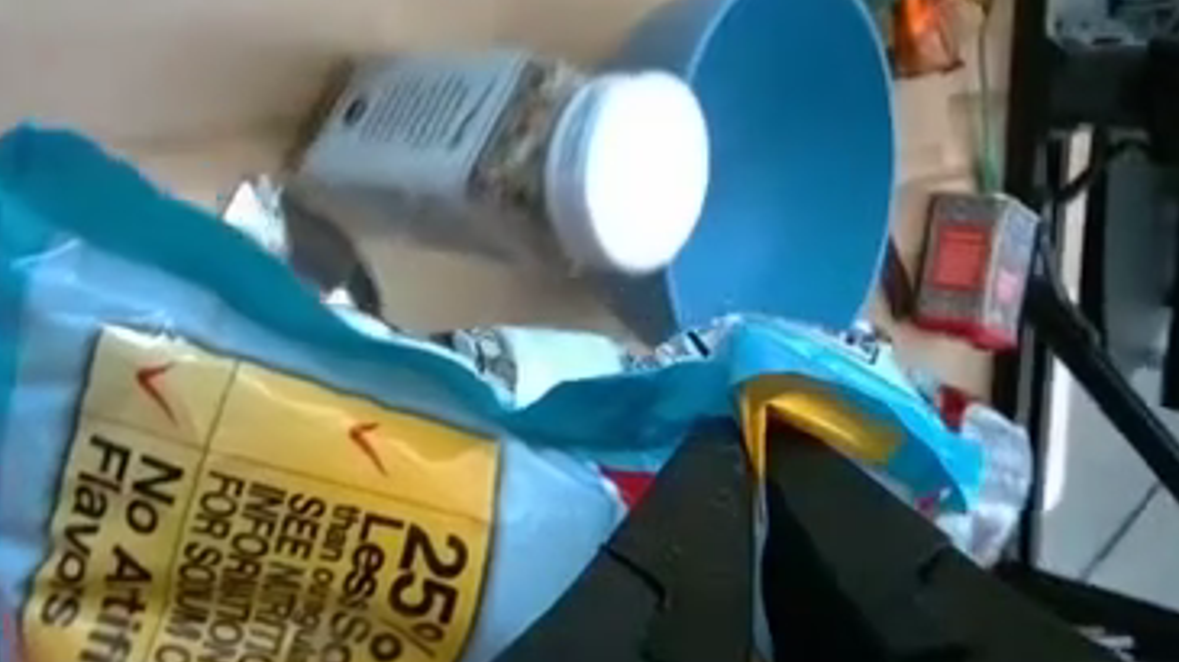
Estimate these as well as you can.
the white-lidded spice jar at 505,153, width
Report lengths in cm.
That'd be about 4.8 cm.
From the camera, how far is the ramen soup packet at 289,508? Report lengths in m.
Around 0.094 m.
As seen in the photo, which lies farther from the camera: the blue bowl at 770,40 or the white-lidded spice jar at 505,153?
That's the blue bowl.
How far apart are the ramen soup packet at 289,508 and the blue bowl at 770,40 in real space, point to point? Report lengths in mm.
It's about 322 mm.
